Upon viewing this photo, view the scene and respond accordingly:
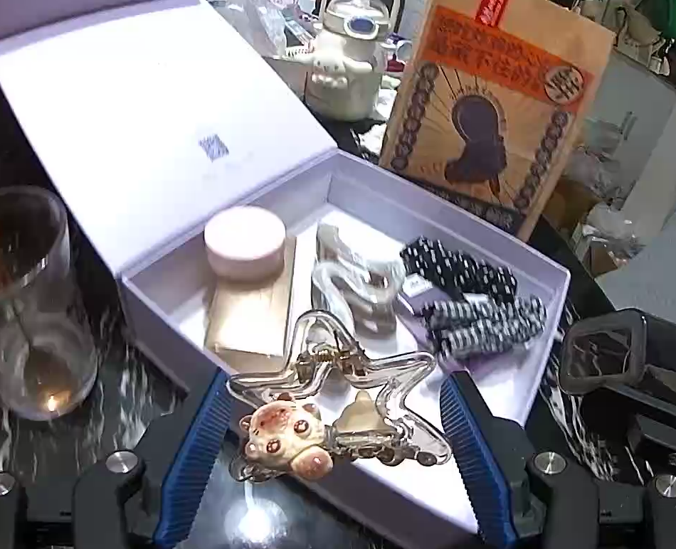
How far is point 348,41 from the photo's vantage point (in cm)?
45.9

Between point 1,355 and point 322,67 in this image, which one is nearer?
point 1,355

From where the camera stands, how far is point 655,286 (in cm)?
69.2

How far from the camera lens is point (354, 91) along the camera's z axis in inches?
19.37

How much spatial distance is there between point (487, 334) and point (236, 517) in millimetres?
184

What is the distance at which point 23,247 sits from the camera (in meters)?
0.199

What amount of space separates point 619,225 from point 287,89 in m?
1.538

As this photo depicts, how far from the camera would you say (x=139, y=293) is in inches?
8.56

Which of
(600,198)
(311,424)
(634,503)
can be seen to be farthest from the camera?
(600,198)

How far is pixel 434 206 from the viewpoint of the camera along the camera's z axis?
34.4cm

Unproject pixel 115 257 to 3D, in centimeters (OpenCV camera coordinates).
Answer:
(-12.5, -0.9, 22.3)

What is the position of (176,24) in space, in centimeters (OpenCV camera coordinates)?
(-14.0, -21.7, 31.6)

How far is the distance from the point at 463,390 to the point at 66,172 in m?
0.243

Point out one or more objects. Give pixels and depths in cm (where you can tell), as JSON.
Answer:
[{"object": "open lavender box", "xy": [504, 252], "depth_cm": 32.6}, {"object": "little cat charm", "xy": [280, 436], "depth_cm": 9.2}, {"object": "gold case", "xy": [248, 316], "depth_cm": 24.1}, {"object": "empty glass", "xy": [6, 301]}, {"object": "lid", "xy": [141, 102], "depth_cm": 26.9}, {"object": "pink round jar", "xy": [245, 244], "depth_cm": 25.1}]

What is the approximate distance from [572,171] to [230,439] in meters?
1.976

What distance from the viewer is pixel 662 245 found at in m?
0.692

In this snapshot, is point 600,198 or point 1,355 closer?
point 1,355

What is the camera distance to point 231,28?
0.351 metres
